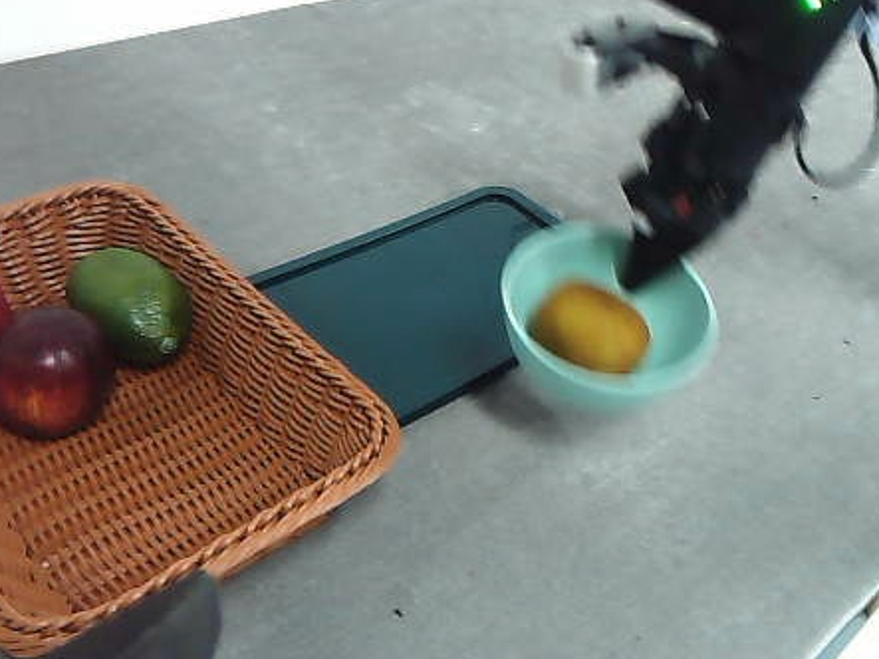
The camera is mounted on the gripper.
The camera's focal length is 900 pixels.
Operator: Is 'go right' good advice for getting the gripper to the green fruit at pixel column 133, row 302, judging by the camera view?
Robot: no
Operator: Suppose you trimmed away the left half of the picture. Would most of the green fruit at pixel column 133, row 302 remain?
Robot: no
